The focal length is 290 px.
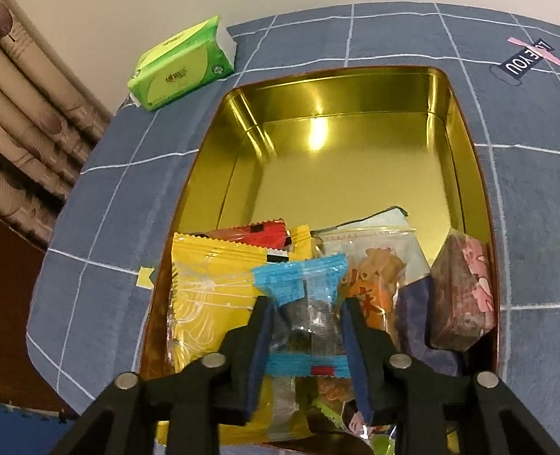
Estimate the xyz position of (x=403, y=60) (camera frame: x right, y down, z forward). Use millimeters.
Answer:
(123, -172, 245)

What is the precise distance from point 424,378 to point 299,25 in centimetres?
43.1

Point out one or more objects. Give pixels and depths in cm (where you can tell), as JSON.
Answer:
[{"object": "red packet", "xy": [258, 233], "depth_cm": 16.5}, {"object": "gold-lined tin", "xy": [343, 107], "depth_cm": 22.4}, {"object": "yellow packet", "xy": [210, 293], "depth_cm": 12.8}, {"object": "brown-pink block", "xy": [462, 293], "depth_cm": 10.3}, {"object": "clear biscuit bag", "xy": [377, 264]}, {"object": "blue-ended clear snack packet", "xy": [305, 298]}]

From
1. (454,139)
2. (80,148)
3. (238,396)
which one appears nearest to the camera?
(238,396)

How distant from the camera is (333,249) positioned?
16.3cm

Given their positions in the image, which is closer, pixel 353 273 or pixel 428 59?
pixel 353 273

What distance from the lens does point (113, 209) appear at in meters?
0.287

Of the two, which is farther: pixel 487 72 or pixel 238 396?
pixel 487 72

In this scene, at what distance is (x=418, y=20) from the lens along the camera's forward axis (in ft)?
0.903

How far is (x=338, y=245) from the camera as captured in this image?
0.532ft

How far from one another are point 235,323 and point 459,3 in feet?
1.597

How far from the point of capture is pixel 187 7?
1.307ft

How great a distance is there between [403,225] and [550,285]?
0.109m

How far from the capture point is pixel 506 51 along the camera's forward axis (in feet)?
0.693

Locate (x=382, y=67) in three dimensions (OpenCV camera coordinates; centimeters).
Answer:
(7.2, -11.6, 17.9)

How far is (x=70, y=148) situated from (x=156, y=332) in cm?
76.4

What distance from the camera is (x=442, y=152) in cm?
18.5

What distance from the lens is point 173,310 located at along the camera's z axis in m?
0.122
